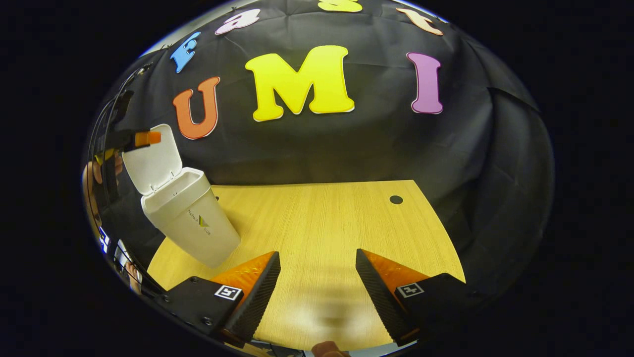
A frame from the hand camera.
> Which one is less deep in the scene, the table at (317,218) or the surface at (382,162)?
The table at (317,218) is closest.
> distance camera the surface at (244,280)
Looks like 8.3 cm.
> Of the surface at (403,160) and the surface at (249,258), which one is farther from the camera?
The surface at (403,160), by depth.
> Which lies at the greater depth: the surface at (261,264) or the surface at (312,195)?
It's the surface at (312,195).
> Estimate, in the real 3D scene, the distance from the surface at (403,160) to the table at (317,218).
That's roughly 46.3 cm.
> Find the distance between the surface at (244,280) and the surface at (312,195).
Estimated: 59.0 cm.
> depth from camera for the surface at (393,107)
The surface at (393,107) sits about 47.0 cm away.
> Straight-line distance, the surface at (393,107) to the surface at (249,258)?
Straight line: 75.4 cm.
